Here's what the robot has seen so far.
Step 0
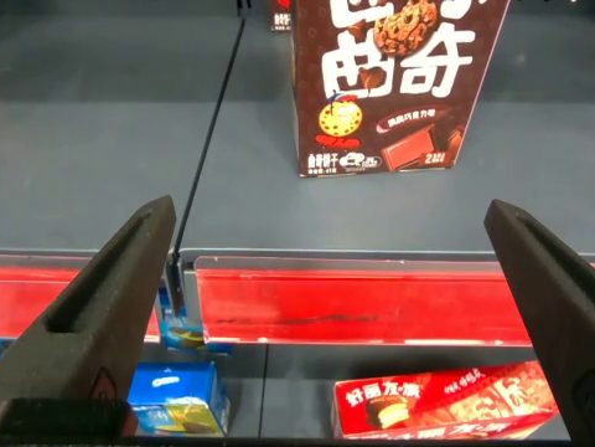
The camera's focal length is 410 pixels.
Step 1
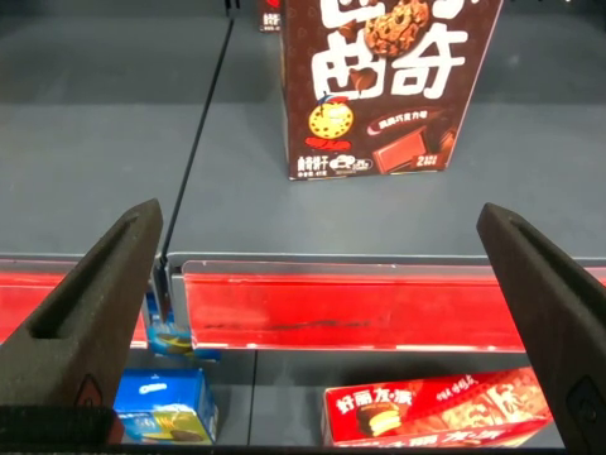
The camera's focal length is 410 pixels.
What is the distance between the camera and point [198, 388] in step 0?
Roughly 17.6 inches from the viewpoint.
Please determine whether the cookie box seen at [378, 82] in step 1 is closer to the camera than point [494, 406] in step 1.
yes
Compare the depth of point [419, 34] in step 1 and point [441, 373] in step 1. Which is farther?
The more distant is point [441, 373] in step 1.
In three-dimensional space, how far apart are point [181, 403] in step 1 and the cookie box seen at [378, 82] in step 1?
Around 15.3 inches.
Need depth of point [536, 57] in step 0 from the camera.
12.3 inches or so.
